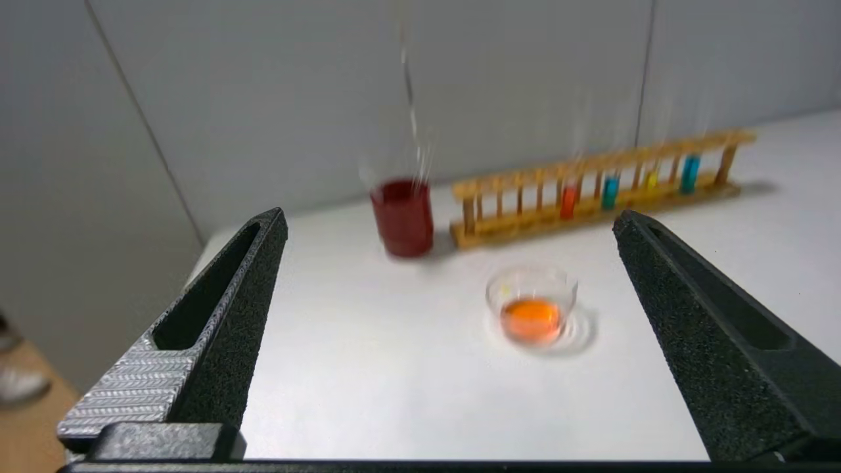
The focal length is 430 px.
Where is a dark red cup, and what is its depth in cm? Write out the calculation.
Position in the image: (410, 245)
Edge pixels: (397, 179), (407, 257)
Size in pixels = √((407 − 397)² + (257 − 179)²) = 79 px
Actual size ≈ 10.9 cm
Depth = focal length × actual size / size in pixels = 430 × 10.9 / 79 = 59.3 cm
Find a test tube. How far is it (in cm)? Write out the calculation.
Position in the image: (693, 159)
Edge pixels: (686, 194), (694, 154)
Size in pixels = √((694 − 686)² + (194 − 154)²) = 41 px
Actual size ≈ 5.7 cm
Depth = focal length × actual size / size in pixels = 430 × 5.7 / 41 = 59.8 cm
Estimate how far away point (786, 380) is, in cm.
6.8
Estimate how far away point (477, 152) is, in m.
0.745
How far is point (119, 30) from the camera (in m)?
0.579
